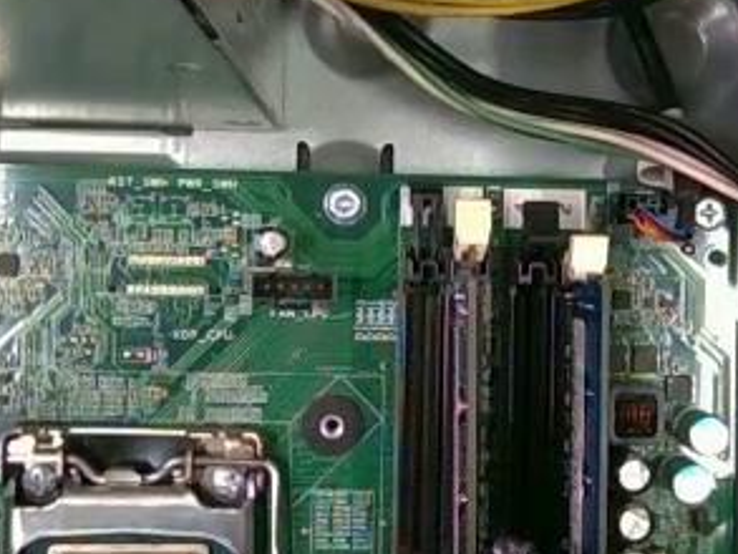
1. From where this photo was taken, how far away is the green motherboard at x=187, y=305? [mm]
Around 197 mm.
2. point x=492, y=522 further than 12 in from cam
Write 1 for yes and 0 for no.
0
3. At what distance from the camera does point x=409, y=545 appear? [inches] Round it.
Looks like 8 in.
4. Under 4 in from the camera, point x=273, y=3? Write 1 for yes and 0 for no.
0
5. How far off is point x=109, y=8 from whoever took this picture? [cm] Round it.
Around 10 cm.
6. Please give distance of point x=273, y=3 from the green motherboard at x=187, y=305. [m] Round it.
It's about 0.06 m.
